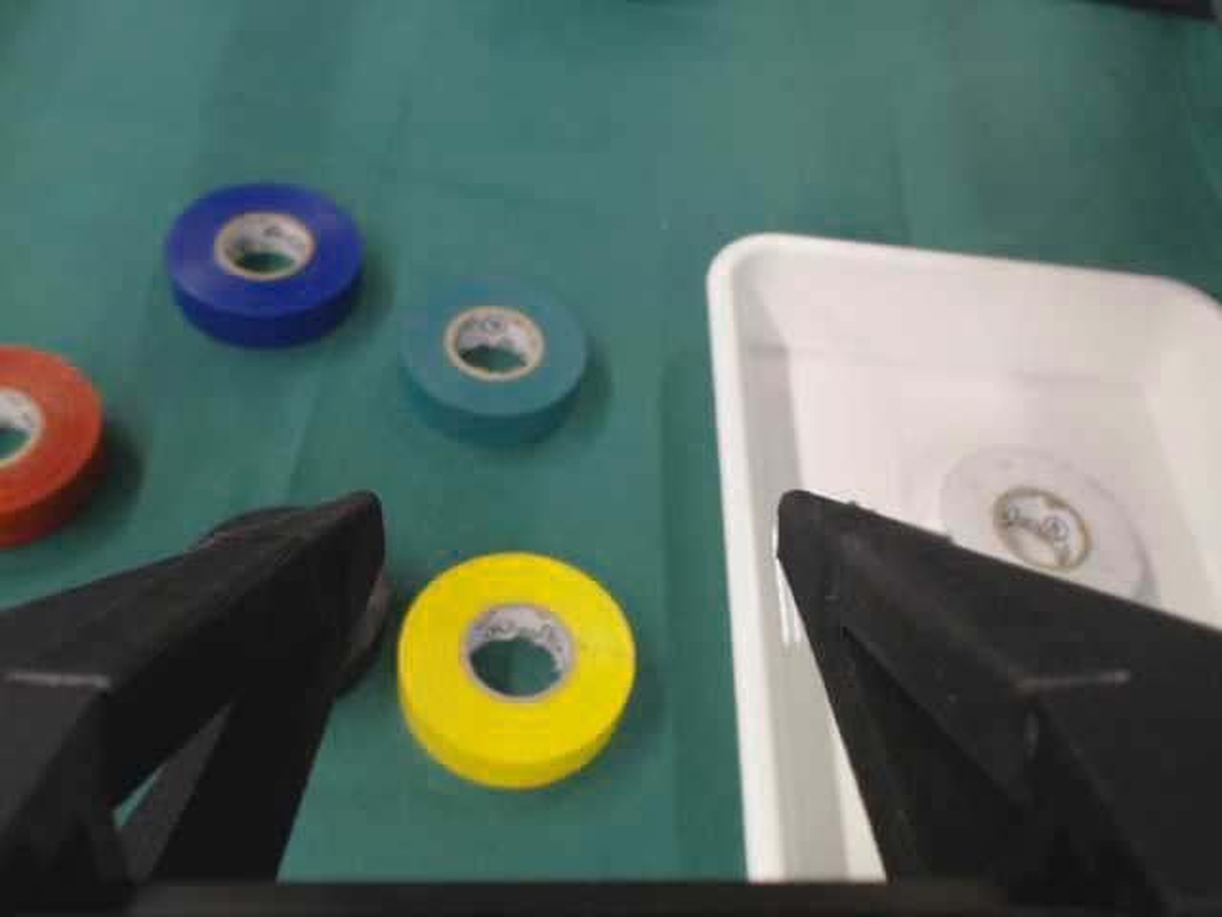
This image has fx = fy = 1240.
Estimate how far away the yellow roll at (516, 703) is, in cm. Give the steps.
Physical span ≈ 7.6 cm
Opposite edges: (516, 554), (516, 788)
Apparent span = 788 − 554 = 234 px
Depth = focal length × physical span ÷ apparent span = 1240 × 7.6 ÷ 234 = 40.3 cm
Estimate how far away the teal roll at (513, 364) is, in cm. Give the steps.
Physical span ≈ 6.6 cm
Opposite edges: (404, 346), (581, 376)
Apparent span = √((581 − 404)² + (376 − 346)²) = 180 px
Depth = focal length × physical span ÷ apparent span = 1240 × 6.6 ÷ 180 = 45.5 cm
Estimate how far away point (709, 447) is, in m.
0.476
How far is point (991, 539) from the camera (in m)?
0.441
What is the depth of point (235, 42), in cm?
58.0
